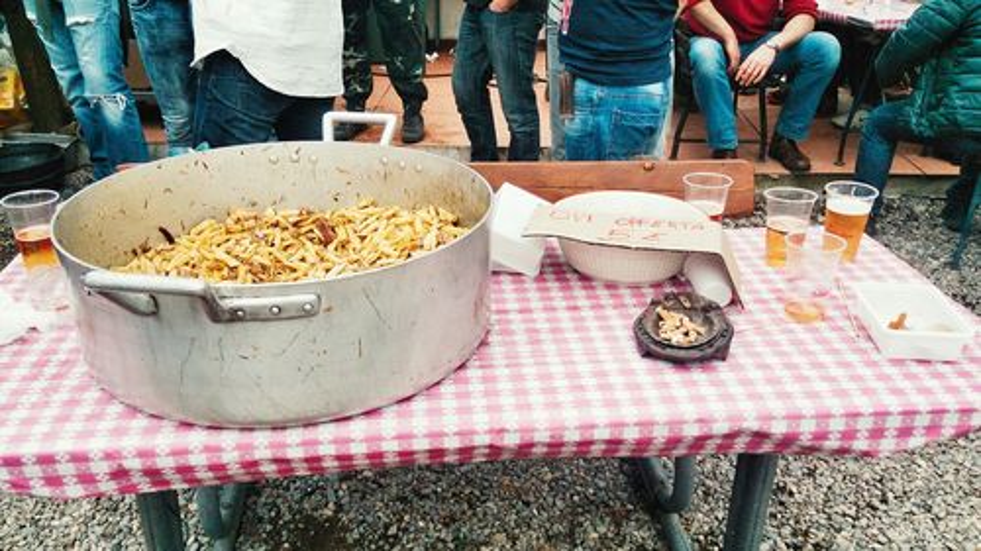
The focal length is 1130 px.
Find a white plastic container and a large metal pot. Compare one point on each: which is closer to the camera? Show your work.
White plastic container: at (921, 320), depth ~ 151.3 cm
Large metal pot: at (273, 320), depth ~ 121.9 cm
Comparison: 121.9 < 151.3
Closer to the camera: large metal pot
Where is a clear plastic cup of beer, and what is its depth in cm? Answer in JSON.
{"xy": [811, 275], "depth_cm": 159.2}
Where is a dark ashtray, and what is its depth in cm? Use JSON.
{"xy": [695, 340], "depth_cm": 143.8}
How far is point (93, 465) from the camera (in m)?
1.291
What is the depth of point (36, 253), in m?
1.645
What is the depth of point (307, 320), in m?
1.231
